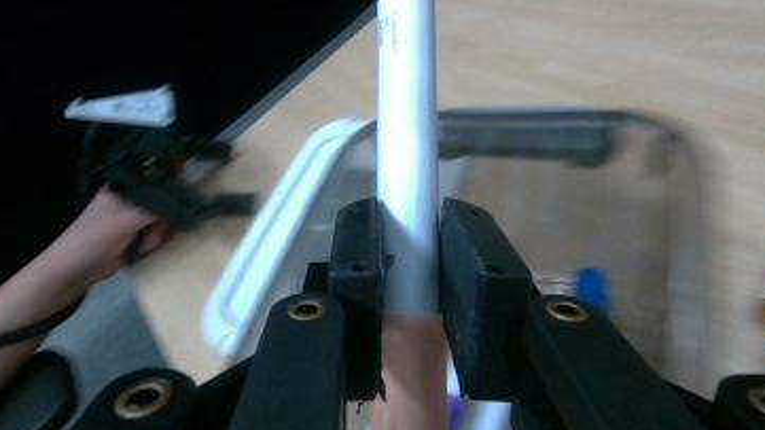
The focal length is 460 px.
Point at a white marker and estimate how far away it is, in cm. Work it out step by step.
Pixel: (405, 37)
Endpoints: (378, 140), (435, 140)
Apparent size = 435 - 378 = 57 px
Actual size ≈ 1.4 cm
Distance = focal length × actual size / apparent size = 460 × 1.4 / 57 = 11.3 cm
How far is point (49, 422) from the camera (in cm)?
38.8
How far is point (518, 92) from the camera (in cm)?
40.3
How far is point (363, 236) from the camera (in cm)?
8.9
